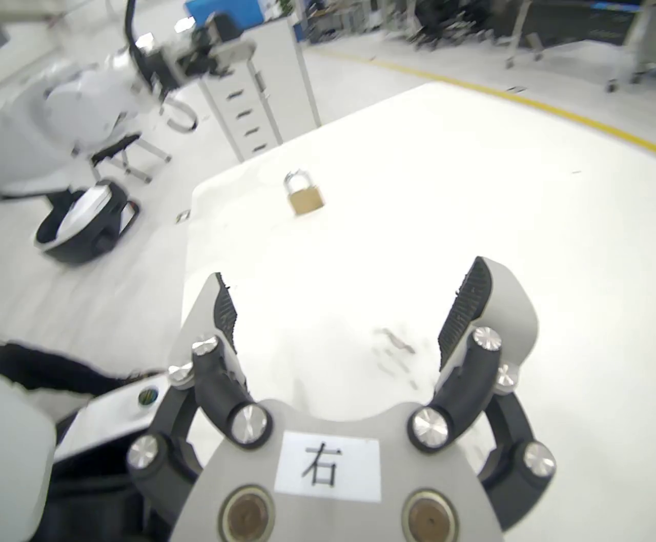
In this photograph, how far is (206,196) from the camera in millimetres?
507

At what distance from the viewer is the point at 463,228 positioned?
259mm

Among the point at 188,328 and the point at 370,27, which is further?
the point at 370,27

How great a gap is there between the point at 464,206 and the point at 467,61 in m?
3.68

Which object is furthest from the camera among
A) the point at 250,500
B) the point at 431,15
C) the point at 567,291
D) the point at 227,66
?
the point at 431,15

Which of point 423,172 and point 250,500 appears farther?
point 423,172

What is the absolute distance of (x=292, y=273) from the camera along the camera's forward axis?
0.945 feet

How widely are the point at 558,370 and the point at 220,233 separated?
426 millimetres

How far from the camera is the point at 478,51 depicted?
115.27 inches

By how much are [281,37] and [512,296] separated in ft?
7.42

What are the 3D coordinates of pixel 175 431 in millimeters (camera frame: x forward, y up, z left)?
(69, -52, 47)

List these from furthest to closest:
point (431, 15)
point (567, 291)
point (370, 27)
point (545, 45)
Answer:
point (370, 27) > point (431, 15) > point (545, 45) > point (567, 291)

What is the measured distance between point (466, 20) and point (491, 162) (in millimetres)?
5067

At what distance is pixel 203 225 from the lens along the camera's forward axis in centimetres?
43.1

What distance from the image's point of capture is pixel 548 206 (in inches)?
9.71

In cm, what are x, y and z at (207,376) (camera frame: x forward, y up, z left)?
(7.1, -3.5, 3.7)

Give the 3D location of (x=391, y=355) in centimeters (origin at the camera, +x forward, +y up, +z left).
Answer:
(19.6, -7.7, -4.9)

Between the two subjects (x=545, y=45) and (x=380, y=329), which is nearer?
(x=380, y=329)

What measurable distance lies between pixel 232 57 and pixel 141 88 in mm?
124

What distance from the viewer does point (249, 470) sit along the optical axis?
50 mm

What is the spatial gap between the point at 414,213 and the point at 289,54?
6.824 ft

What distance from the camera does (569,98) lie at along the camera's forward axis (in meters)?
1.69

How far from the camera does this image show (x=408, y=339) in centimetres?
20.1
